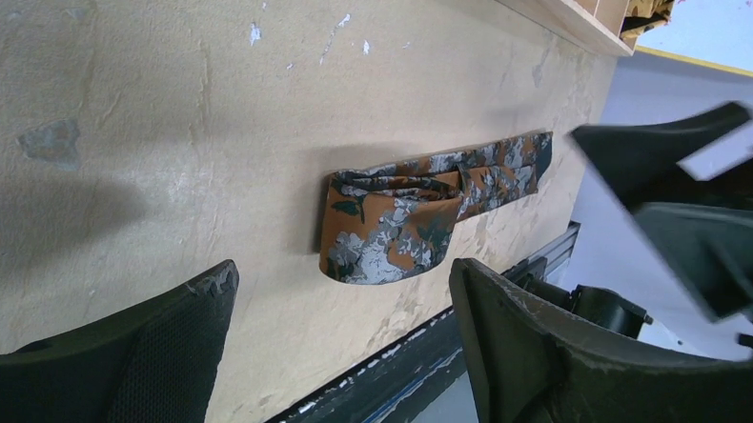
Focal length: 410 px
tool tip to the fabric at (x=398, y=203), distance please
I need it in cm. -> 6.9 cm.
